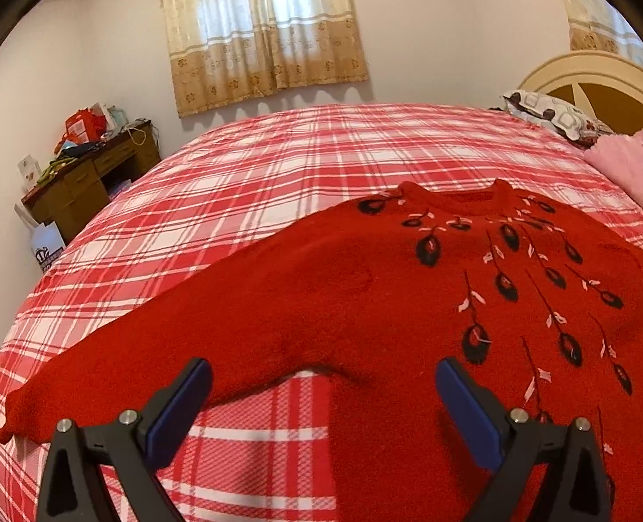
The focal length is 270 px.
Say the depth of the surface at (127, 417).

5.6 cm

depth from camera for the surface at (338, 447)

10.7 cm

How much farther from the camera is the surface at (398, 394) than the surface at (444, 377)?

3.2 cm

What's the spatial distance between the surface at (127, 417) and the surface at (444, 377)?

11.7 cm

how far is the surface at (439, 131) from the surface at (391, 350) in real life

61.4 cm

